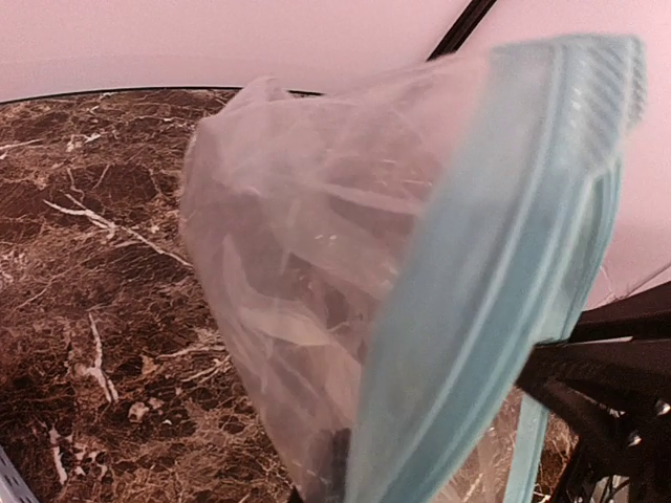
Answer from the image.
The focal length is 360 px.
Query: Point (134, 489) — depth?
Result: 0.180 m
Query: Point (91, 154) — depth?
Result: 0.306 m
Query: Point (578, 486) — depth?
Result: 0.338 m
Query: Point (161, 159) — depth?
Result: 0.346 m
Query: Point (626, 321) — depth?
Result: 0.098 m
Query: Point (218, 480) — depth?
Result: 0.211 m
